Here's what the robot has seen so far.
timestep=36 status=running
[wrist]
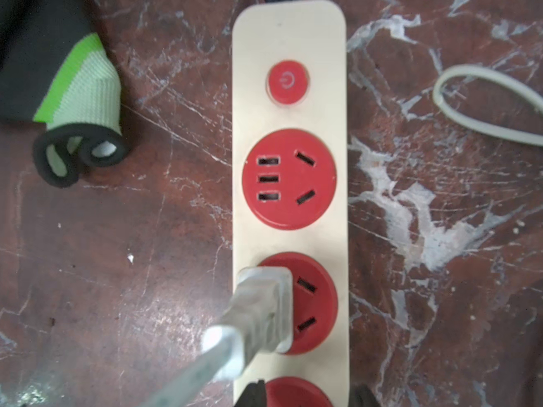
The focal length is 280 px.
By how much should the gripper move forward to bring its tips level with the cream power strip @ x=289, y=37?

0.069m

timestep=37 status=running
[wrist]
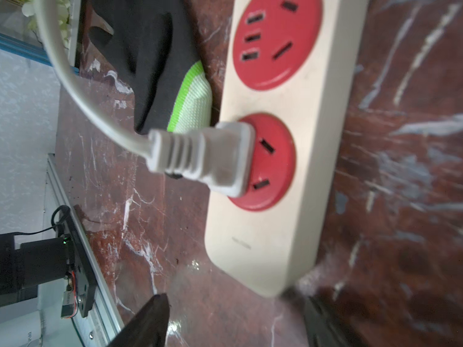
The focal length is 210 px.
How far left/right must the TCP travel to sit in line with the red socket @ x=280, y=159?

Right 0.016m

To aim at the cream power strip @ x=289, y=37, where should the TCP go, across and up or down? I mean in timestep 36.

Left 0.007m, then up 0.104m

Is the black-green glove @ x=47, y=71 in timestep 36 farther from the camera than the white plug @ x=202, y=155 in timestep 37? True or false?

True

